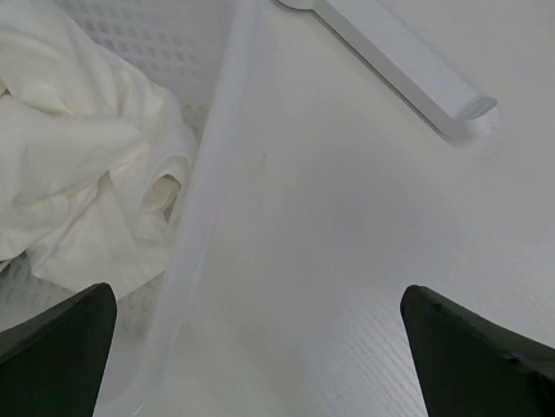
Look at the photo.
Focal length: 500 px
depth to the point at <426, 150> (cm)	35.4
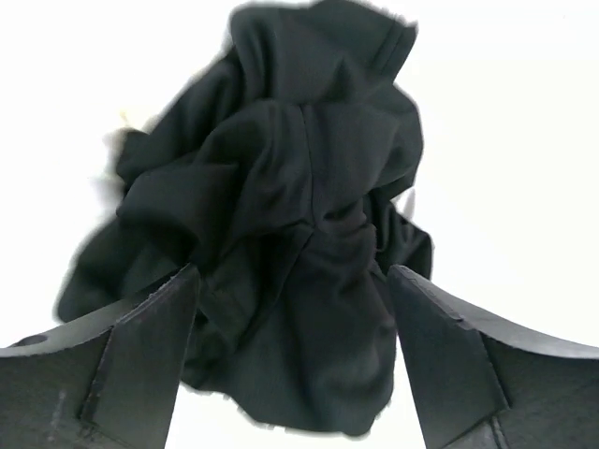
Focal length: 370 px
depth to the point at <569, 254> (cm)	27.5
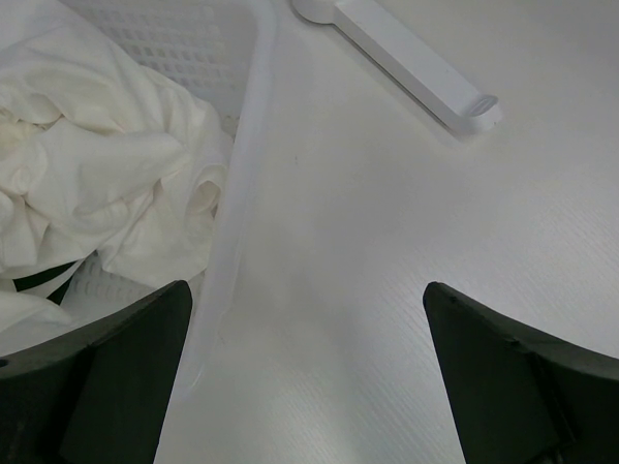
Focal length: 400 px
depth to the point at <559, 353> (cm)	8.1
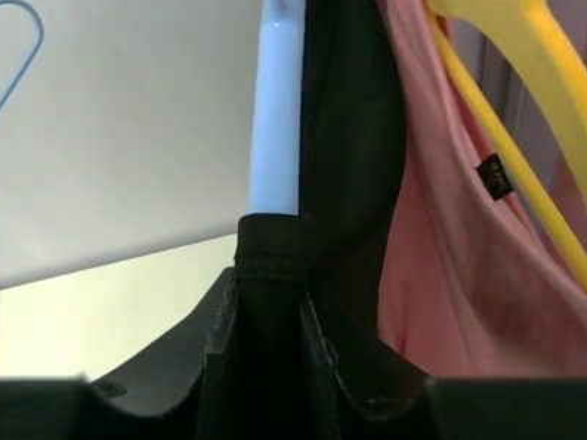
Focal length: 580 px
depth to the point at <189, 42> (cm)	42.7
